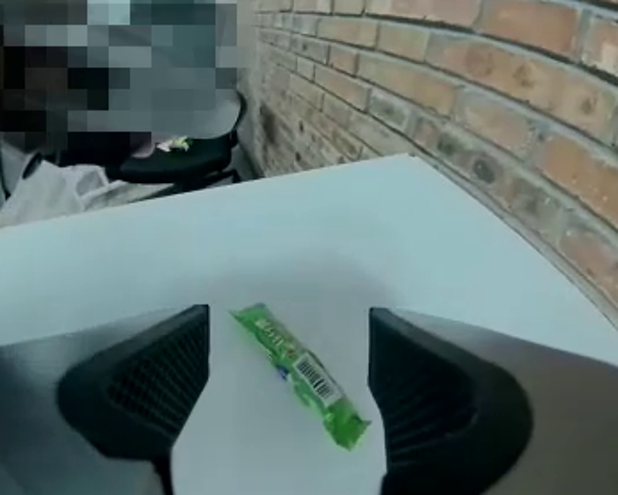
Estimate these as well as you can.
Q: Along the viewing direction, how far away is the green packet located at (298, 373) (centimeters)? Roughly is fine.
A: 16 centimeters.
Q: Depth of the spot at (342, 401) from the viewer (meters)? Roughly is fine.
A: 0.15 meters.
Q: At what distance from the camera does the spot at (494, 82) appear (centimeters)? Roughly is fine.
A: 23 centimeters.
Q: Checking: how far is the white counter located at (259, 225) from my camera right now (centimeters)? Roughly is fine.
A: 26 centimeters.
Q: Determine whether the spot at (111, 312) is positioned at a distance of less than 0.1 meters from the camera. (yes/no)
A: No.
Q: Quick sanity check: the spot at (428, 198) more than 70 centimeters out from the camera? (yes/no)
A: No.
